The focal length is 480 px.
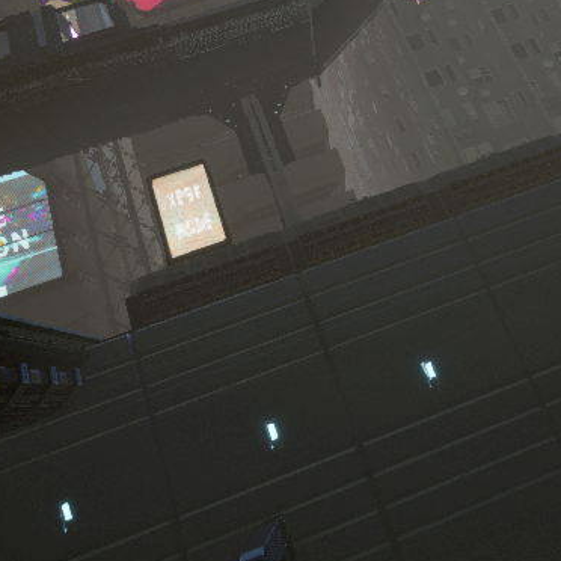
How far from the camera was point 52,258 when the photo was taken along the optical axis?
98.5 ft

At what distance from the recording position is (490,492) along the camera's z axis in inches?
573

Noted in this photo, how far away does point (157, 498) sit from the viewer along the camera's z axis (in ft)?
53.1

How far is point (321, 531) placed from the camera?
15.2m

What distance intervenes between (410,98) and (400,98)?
212 centimetres

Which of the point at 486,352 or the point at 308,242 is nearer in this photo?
the point at 486,352

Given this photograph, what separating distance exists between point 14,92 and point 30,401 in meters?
13.5

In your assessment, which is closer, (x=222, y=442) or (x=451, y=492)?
(x=451, y=492)

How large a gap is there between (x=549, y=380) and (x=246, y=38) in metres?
18.4

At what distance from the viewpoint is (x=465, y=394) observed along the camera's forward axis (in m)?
15.5

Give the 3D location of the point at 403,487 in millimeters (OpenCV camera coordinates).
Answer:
(3878, 6346, 14974)

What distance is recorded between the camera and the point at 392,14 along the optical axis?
1176 inches

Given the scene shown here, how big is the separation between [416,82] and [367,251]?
17965 mm

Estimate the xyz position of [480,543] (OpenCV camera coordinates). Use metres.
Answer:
(6.12, 7.92, 14.50)

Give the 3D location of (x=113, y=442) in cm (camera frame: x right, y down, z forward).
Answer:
(-510, 505, 1656)

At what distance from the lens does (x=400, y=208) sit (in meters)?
17.5

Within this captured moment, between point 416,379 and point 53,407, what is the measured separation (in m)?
11.4

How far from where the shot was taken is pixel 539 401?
15.3 meters

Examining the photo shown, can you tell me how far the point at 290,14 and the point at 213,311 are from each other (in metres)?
13.6

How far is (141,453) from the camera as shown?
1658 centimetres

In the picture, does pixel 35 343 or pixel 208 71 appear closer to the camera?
pixel 35 343

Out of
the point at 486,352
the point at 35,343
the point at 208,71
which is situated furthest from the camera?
the point at 208,71

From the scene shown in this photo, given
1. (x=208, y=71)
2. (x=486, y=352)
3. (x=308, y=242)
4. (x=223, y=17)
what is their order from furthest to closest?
1. (x=208, y=71)
2. (x=223, y=17)
3. (x=308, y=242)
4. (x=486, y=352)
